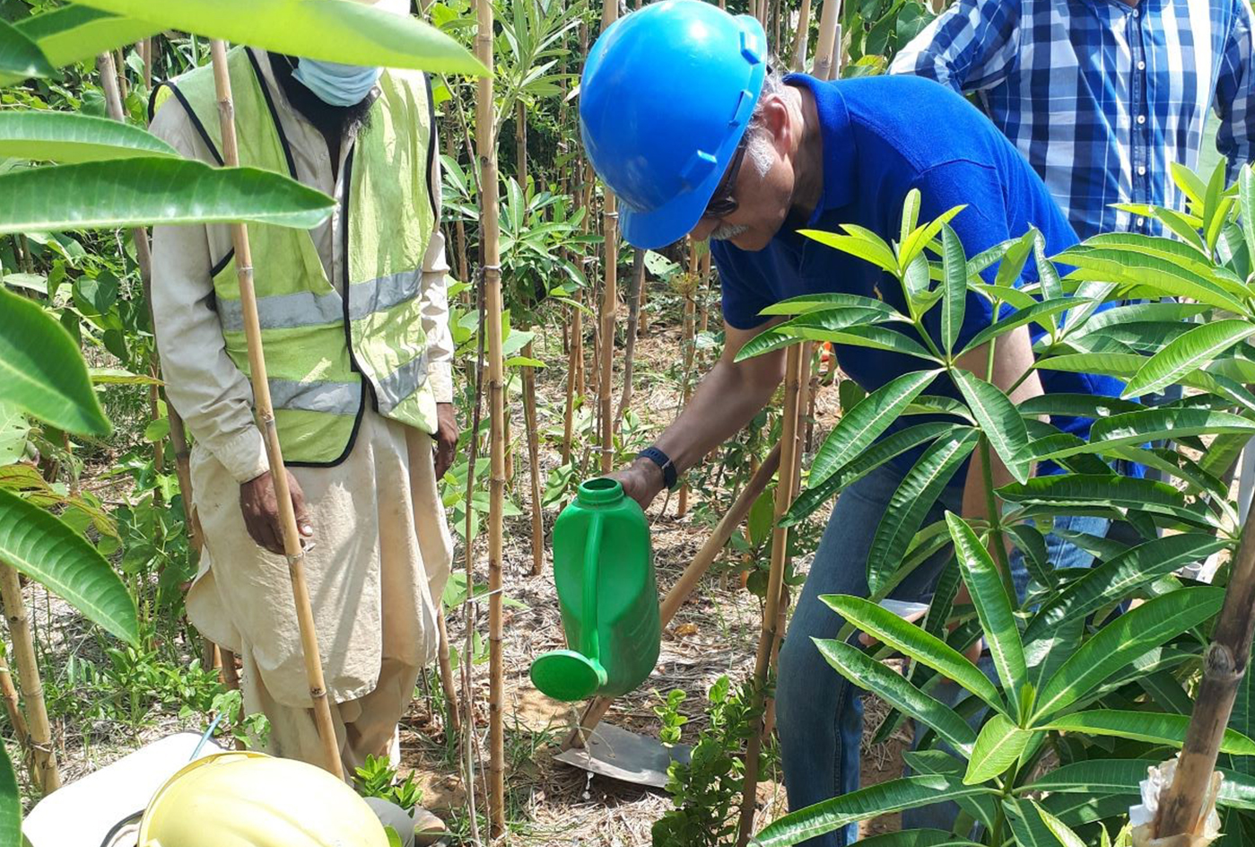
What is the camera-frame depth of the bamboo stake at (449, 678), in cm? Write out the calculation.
Edge pixels: (438, 610), (458, 733)
True span across the line of sight ≈ 27.4 cm
Span in pixels = sqrt((458 - 438)^2 + (733 - 610)^2) = 125 px
Focal length ≈ 1110 px
Distance = focal length * true span / span in pixels = 1110 * 27.4 / 125 = 243.3 cm
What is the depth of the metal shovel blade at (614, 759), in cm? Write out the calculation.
Edge pixels: (555, 755), (665, 786)
True span across the line of sight ≈ 25.4 cm
Span in pixels = sqrt((665 - 555)^2 + (786 - 755)^2) = 114 px
Distance = focal length * true span / span in pixels = 1110 * 25.4 / 114 = 247.3 cm
